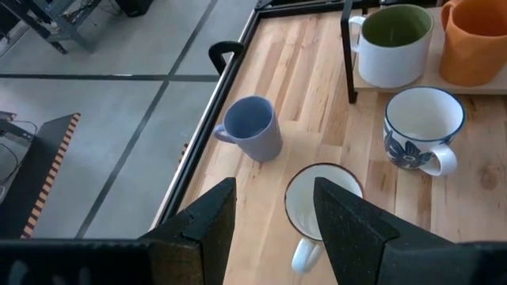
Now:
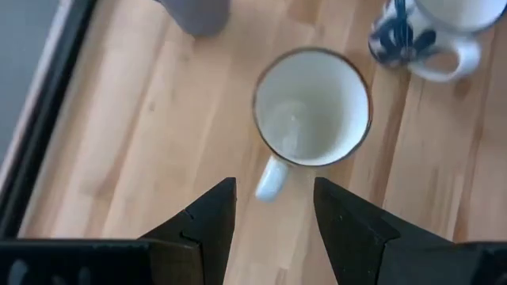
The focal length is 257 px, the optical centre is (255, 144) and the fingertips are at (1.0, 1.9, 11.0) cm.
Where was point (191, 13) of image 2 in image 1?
[256, 148]
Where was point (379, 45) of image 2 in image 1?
[390, 155]
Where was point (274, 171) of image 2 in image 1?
[303, 247]
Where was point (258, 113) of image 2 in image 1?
[287, 206]
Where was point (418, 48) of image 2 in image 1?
[415, 156]
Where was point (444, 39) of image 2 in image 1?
[426, 148]
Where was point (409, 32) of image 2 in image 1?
[399, 146]
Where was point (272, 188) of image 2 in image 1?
[302, 259]
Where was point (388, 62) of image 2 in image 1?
[403, 166]
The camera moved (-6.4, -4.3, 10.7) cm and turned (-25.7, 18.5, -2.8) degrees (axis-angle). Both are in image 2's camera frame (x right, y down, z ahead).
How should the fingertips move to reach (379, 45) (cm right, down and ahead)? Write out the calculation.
Match in image 1: (390, 155)
Lens distortion: small
Without the rotation = (390, 155) rotated by (25.7, -18.5, 2.8) degrees = (304, 43)
Shift in x = 304 − 379 = -75 px
Pixels from centre = 304 − 255 = 49 px
Depth = (focal length × move right − pixels from centre × move ahead) ÷ shift = (257 × (-6.4) − 49 × 10.7) ÷ (-75) = (-1644.8 − 524.3) ÷ (-75) = -2169.1 ÷ (-75) = 28.9 cm
Right of the camera = (x − centre x) × depth ÷ focal length = (379 − 255) × 28.9 ÷ 257 = 13.9 cm
Down from the camera = (y − centre y) × depth ÷ focal length = (45 − 144) × 28.9 ÷ 257 = -11.1 cm
From the fingertips = (right, down, depth) − fingertips = (13.9, -11.1, 28.9) − (1.0, 1.9, 11.0) = (12.9, -13.0, 17.9) cm
Between the fingers? no
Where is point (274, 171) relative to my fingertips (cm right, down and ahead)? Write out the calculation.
Match in image 1: (303, 247)
Lens distortion: small
Without the rotation = (303, 247) rotated by (25.7, -18.5, 2.8) degrees = (215, 126)
Shift in x = 215 − 274 = -59 px
Pixels from centre = 215 − 255 = -40 px
Depth = (focal length × move right − pixels from centre × move ahead) ÷ shift = (257 × (-6.4) − (-40) × 10.7) ÷ (-59) = (-1644.8 − (-428)) ÷ (-59) = -1216.8 ÷ (-59) = 20.6 cm
Right of the camera = (x − centre x) × depth ÷ focal length = (274 − 255) × 20.6 ÷ 257 = 1.5 cm
Down from the camera = (y − centre y) × depth ÷ focal length = (171 − 144) × 20.6 ÷ 257 = 2.2 cm
From the fingertips = (right, down, depth) − fingertips = (1.5, 2.2, 20.6) − (1.0, 1.9, 11.0) = (0.5, 0.3, 9.6) cm
Between the fingers? no
